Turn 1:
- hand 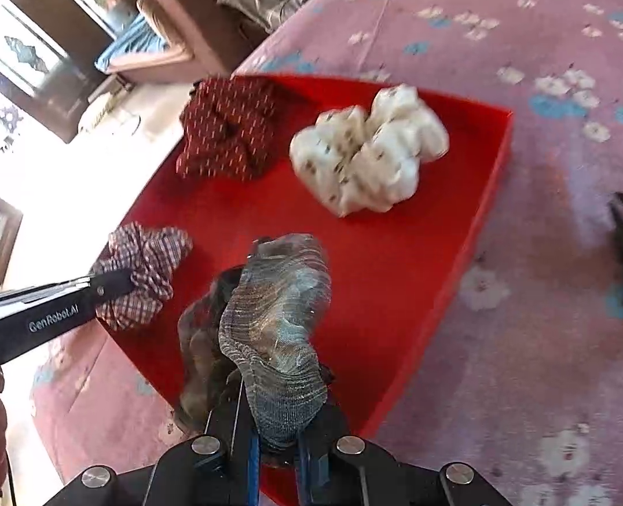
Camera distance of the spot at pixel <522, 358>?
5.9 in
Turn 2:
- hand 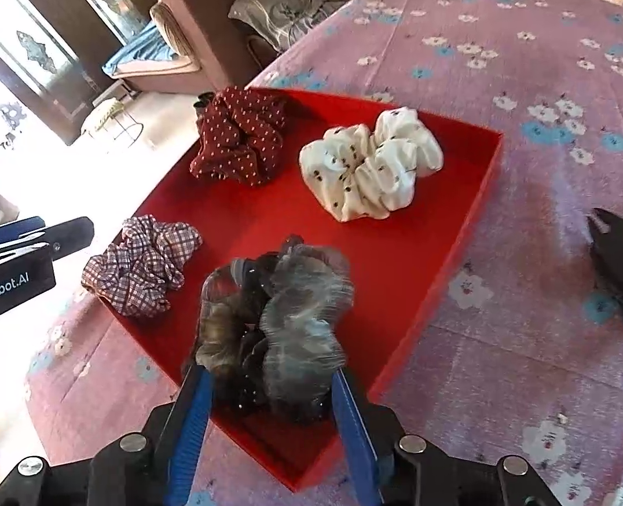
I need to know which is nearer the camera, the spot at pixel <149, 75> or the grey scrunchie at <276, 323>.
The grey scrunchie at <276, 323>
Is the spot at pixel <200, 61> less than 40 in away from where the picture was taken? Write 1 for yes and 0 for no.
0
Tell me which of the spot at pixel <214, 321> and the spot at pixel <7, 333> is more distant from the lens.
The spot at pixel <7, 333>
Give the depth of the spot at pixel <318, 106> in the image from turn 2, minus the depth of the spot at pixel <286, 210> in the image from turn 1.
2.0 in
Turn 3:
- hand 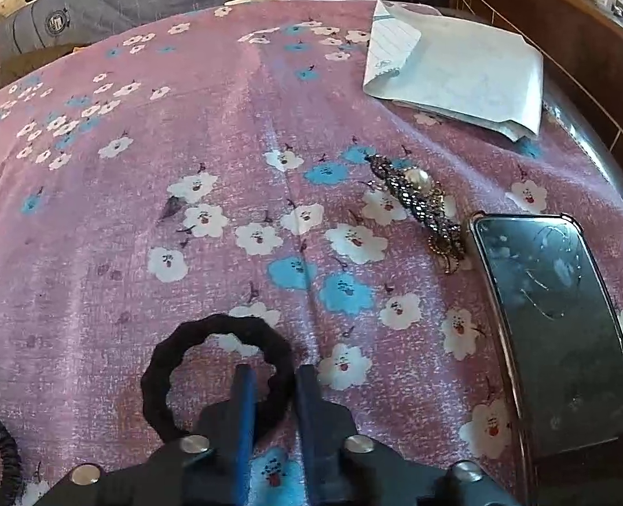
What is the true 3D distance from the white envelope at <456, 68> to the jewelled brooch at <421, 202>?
6.1 in
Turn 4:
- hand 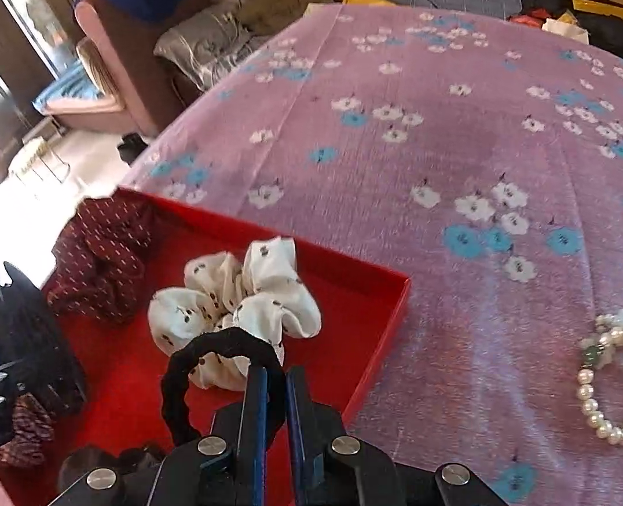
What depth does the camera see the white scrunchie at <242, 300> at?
6.7 in
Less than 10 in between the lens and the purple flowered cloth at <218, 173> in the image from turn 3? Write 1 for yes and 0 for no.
1
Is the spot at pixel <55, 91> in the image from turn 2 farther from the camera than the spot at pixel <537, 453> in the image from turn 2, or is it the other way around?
The spot at pixel <55, 91> in the image from turn 2
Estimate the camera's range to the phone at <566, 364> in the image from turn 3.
4.5 in
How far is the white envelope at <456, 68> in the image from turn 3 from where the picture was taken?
9.4 in
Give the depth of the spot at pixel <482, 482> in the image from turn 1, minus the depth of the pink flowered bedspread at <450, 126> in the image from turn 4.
-8.6 in
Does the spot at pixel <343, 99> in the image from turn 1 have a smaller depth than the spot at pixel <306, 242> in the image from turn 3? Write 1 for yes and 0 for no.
0
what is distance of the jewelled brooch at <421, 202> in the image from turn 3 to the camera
6.5 in
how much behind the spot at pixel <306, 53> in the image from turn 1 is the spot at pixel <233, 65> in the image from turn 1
53.6 in
